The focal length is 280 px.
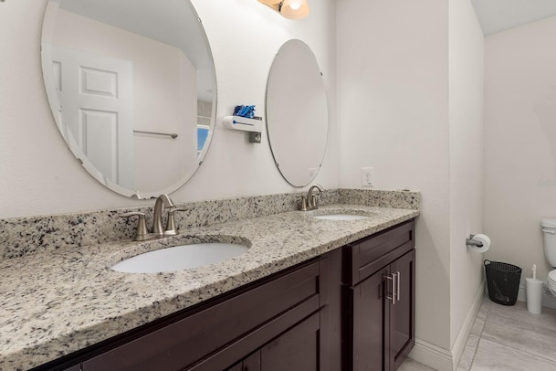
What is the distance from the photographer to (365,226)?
118 centimetres

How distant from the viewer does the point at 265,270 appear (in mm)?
702

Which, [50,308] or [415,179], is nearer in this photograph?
[50,308]

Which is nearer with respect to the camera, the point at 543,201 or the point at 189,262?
the point at 189,262

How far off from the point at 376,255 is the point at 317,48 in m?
1.44

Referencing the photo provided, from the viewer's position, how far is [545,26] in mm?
2270

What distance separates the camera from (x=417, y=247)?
67.6 inches

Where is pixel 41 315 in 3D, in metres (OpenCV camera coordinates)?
(-0.38, 0.21, 0.46)

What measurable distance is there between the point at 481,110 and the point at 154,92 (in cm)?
267

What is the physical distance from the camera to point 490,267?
2.41 metres

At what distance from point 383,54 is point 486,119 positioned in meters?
1.45

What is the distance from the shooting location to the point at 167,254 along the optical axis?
3.15 feet

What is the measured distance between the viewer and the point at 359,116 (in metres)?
1.98

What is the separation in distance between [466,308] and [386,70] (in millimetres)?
1735

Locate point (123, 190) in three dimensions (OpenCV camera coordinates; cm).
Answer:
(-55, 2, 100)

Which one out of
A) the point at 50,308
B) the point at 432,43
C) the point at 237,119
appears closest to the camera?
the point at 50,308

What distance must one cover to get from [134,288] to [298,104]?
149cm

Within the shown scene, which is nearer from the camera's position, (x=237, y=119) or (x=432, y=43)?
(x=237, y=119)

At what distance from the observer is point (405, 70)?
1741 millimetres

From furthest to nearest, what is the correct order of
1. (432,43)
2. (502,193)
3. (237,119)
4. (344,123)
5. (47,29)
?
(502,193), (344,123), (432,43), (237,119), (47,29)

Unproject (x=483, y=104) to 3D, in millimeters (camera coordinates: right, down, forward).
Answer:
(1864, -733, 2534)

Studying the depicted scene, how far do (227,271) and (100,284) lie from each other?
26cm

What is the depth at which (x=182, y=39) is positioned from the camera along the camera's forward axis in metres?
1.16
